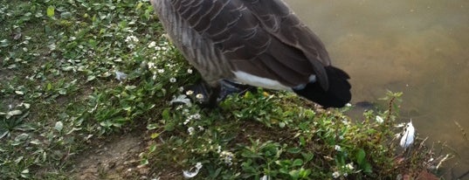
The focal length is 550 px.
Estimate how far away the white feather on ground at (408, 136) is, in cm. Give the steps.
Edge pixels: (411, 121), (402, 147)
Physical size ≈ 17.7 cm
Size in pixels = √((411 - 402)² + (147 - 121)²) = 28 px
Distance = focal length × physical size / size in pixels = 550 × 17.7 / 28 = 347.7 cm
